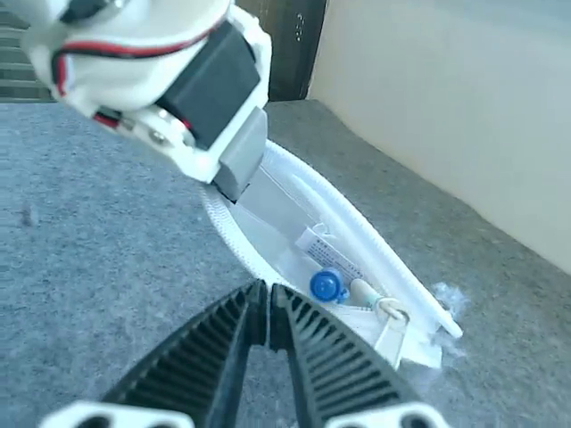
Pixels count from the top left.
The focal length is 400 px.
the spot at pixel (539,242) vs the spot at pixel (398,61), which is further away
the spot at pixel (398,61)
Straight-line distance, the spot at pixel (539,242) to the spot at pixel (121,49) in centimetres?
roughly 49.7 cm
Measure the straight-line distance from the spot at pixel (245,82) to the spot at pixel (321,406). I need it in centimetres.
roughly 10.3 cm
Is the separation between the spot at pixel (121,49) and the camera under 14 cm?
yes
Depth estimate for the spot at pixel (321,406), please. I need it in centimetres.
roughly 7.9 cm
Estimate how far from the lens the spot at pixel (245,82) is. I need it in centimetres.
roughly 13.7 cm
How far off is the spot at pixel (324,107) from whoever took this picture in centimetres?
roughly 73.1 cm
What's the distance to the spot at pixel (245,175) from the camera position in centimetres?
roughly 15.8 cm
